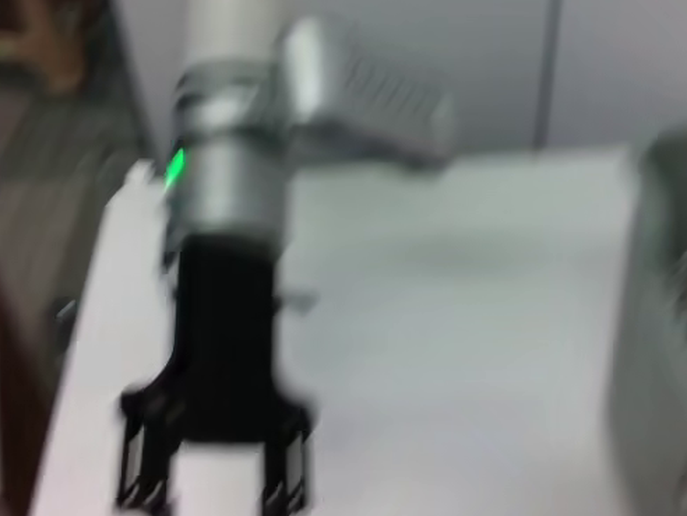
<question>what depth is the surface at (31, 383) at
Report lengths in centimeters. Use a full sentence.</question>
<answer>The surface at (31, 383) has a depth from the camera of 96.9cm.</answer>
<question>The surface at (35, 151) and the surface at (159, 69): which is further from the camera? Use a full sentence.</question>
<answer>Comparing the surface at (159, 69) and the surface at (35, 151), the more distant object is the surface at (35, 151).</answer>
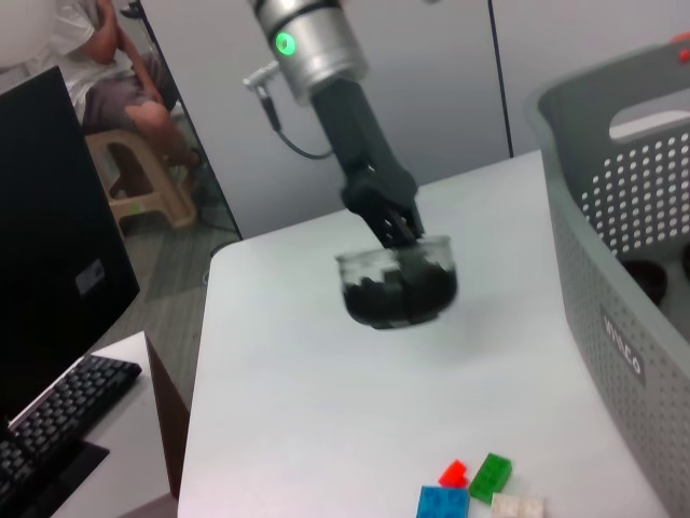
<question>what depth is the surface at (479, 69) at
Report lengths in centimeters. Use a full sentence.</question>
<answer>The surface at (479, 69) has a depth from the camera of 80.5cm.</answer>
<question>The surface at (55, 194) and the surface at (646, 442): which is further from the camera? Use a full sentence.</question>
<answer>Comparing the surface at (646, 442) and the surface at (55, 194), the more distant object is the surface at (55, 194).</answer>
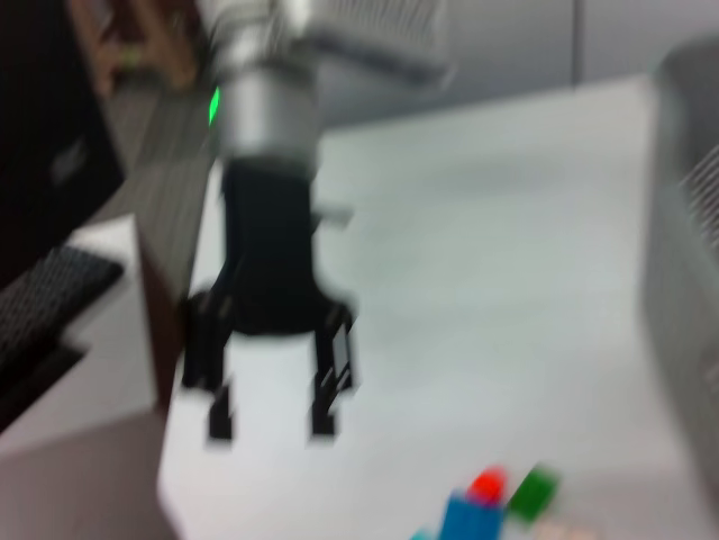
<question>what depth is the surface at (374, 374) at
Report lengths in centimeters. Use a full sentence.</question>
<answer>The surface at (374, 374) has a depth from the camera of 49.4cm.</answer>
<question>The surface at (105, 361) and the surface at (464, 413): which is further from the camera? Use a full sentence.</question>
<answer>Comparing the surface at (464, 413) and the surface at (105, 361), the more distant object is the surface at (105, 361).</answer>
